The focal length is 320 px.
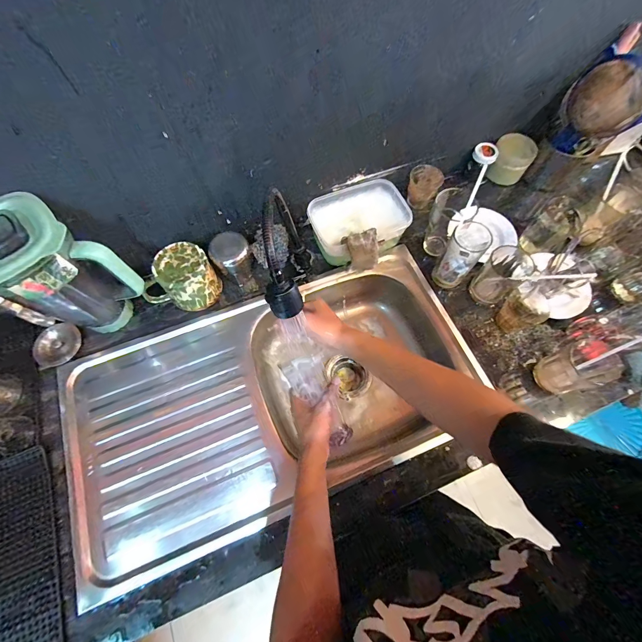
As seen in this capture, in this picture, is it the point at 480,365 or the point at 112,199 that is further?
the point at 112,199

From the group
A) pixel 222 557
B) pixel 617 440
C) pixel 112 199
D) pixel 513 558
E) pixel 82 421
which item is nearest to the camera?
pixel 513 558

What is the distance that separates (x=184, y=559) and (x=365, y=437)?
0.378 m

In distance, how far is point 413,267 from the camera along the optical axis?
2.298 ft

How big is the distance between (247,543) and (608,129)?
3.262 feet

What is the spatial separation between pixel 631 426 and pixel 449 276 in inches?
43.43

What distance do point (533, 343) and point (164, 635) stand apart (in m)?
1.519

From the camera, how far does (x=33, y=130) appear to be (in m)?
0.695

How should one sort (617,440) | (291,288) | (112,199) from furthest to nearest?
(617,440), (112,199), (291,288)

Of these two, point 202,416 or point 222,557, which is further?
point 202,416

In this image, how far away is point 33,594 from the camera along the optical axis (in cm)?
48.3

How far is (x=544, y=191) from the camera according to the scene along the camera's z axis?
0.786 m

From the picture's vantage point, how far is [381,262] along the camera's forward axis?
71.4 centimetres

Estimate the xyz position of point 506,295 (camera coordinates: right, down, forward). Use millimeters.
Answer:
(368, -50, 636)

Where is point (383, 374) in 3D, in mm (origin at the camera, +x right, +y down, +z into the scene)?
(91, 77, 465)

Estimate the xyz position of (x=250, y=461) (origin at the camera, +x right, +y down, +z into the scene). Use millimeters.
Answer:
(-123, 243, 557)

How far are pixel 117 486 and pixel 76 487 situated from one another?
0.253 feet

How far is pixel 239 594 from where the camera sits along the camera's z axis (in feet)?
4.203

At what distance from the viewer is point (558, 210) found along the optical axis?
0.667 meters

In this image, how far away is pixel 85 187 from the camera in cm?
79.5

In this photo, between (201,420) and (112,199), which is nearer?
(201,420)

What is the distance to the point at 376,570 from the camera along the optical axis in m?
0.441

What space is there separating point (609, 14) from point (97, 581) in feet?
4.223
